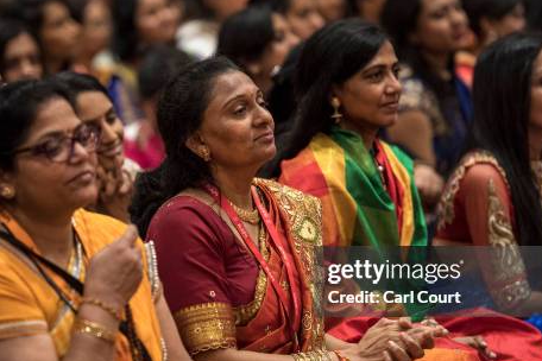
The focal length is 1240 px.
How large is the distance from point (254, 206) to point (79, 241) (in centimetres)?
83

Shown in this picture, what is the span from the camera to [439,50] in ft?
22.8

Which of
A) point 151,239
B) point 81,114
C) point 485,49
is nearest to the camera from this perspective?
point 151,239

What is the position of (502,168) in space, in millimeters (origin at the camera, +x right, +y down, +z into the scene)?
(902, -49, 4874)

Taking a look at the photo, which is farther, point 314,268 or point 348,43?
point 348,43

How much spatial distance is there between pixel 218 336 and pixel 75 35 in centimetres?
472

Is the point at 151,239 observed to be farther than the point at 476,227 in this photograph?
No

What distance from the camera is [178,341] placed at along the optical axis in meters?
3.28

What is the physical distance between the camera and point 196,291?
3.49 m

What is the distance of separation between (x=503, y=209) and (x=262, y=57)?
2.01 m

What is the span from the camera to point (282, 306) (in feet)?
12.0

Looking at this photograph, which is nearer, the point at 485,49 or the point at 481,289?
the point at 481,289

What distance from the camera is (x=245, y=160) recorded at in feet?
12.2

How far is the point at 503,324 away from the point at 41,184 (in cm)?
205

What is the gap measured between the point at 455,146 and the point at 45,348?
12.9ft

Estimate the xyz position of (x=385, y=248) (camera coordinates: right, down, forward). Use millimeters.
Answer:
(394, 235, 4274)

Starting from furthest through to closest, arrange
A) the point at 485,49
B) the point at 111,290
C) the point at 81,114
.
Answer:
the point at 485,49, the point at 81,114, the point at 111,290

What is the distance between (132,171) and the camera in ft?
15.8

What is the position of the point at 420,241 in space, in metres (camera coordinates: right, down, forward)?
(0.57, 0.23, 4.78)

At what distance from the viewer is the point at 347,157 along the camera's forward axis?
4598 millimetres

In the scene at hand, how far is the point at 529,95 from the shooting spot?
500 centimetres

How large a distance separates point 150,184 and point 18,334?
3.80 feet

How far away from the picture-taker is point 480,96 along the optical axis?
201 inches
